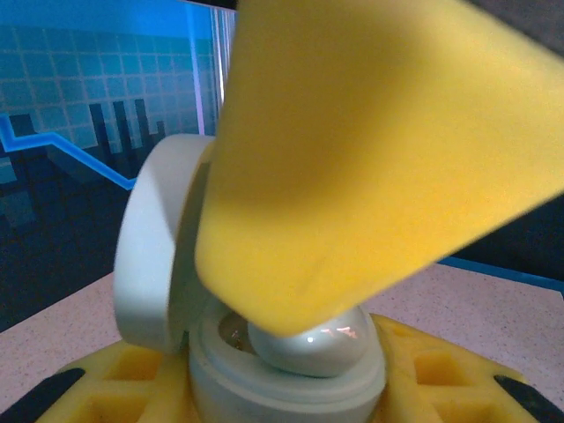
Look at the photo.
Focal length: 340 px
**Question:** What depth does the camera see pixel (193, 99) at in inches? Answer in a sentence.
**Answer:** Relative to the camera, pixel (193, 99) sits at a depth of 28.6 inches.

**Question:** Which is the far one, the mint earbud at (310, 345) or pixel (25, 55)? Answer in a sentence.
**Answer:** As for the mint earbud at (310, 345) and pixel (25, 55), the farther away is pixel (25, 55).

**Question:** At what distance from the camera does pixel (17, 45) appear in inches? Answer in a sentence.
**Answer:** The estimated depth of pixel (17, 45) from the camera is 17.7 inches.

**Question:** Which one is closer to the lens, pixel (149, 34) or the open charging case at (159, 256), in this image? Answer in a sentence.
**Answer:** Weighing pixel (149, 34) against the open charging case at (159, 256) for camera distance, the nearer is the open charging case at (159, 256).

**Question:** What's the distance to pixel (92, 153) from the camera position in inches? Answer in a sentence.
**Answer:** From where the picture was taken, pixel (92, 153) is about 22.1 inches away.

